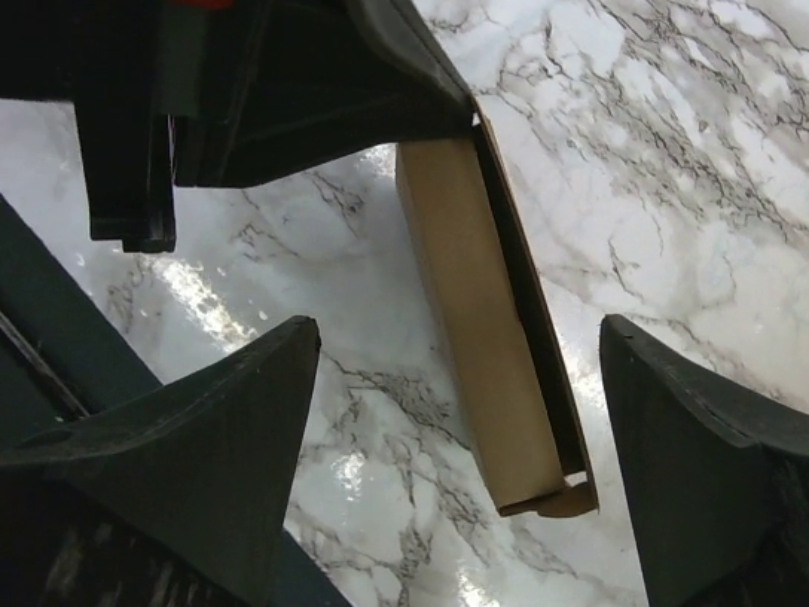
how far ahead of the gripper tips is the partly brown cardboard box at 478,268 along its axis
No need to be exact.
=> 0.04 meters in the pointing direction.
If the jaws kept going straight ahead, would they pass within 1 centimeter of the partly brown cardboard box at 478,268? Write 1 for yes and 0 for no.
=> 0
